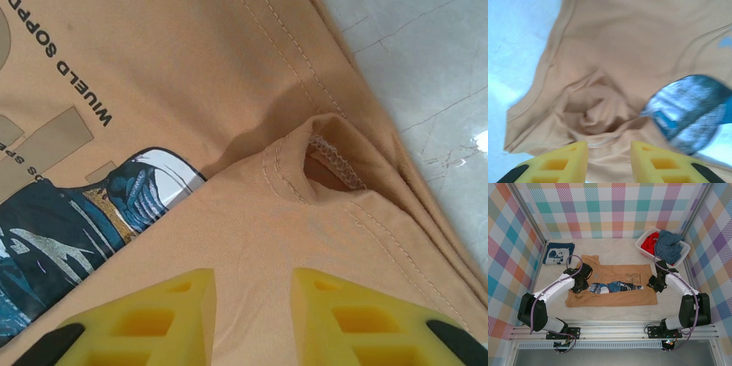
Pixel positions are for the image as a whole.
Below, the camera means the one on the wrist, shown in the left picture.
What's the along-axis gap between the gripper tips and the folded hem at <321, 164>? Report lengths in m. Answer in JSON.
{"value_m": 0.05}
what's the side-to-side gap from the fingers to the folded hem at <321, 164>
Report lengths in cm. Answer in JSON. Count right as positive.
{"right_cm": 3}
